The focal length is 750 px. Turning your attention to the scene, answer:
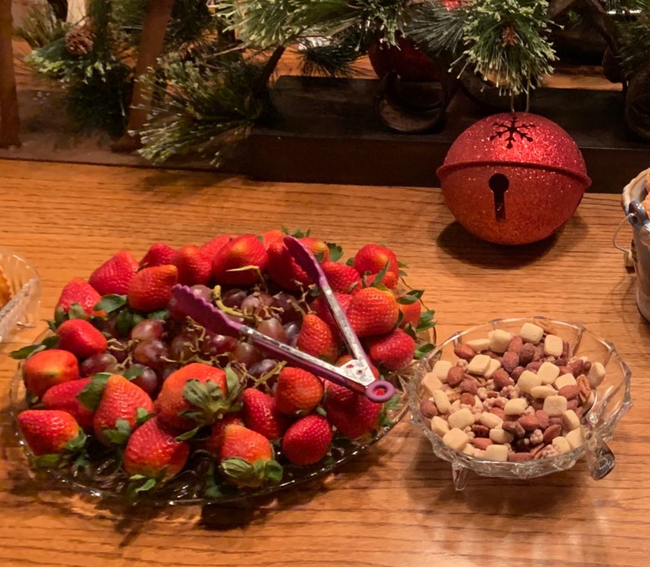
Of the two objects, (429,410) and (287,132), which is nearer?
(429,410)

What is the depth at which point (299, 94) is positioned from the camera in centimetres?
103

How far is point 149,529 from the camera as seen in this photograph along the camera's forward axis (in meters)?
0.55

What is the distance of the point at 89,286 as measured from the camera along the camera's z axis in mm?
658

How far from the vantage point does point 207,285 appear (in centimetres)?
65

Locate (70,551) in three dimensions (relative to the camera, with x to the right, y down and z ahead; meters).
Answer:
(-0.18, 0.19, 0.54)

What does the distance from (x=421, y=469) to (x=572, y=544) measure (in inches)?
4.8

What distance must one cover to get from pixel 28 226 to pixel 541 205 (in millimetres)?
594

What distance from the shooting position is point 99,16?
3.40 ft

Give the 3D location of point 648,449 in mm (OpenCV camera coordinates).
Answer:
(256, 131, 597)

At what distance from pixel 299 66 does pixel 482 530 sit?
30.2 inches

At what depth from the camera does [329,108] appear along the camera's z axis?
100cm

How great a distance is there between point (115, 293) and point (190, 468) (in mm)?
183

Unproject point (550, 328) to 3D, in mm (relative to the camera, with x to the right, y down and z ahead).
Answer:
(190, 38, 638)

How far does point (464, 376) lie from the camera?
0.60m

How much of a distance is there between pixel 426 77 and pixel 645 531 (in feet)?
2.08

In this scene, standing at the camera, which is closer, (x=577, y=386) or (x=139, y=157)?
(x=577, y=386)

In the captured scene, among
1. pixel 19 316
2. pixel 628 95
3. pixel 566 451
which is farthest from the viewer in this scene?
pixel 628 95

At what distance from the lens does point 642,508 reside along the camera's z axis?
1.81ft

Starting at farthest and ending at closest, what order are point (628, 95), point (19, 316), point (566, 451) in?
point (628, 95) > point (19, 316) > point (566, 451)

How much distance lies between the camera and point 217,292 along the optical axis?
24.1 inches

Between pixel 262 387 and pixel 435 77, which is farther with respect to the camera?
pixel 435 77

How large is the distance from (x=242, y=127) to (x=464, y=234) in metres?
0.32
